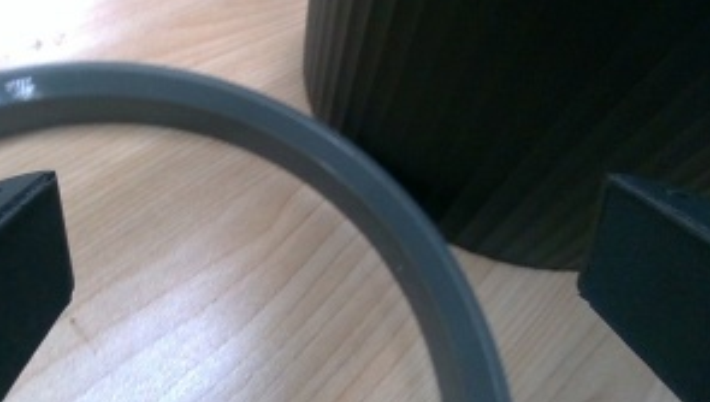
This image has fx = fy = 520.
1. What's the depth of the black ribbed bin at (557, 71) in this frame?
13.8 cm.
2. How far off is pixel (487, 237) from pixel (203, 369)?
11.1 cm.
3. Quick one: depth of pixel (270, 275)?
18.8 cm.
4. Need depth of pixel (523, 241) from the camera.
19.6 cm.
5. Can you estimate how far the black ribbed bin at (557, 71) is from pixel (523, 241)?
7.6 cm.
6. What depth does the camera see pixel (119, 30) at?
23.8 cm.
